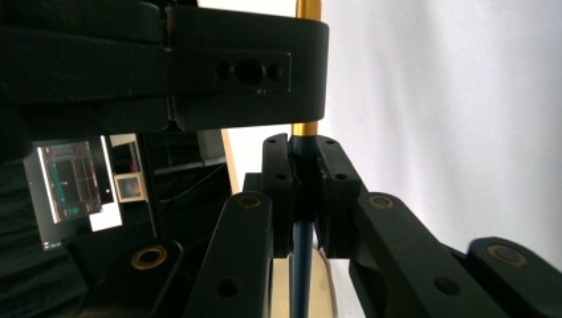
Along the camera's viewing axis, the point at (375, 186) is 19.3 cm out.
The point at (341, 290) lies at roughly 25.0 cm from the camera.
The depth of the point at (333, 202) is 7.7 cm.
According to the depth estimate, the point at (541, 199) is 11.5 cm from the camera.
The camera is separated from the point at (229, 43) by 7.9 cm.
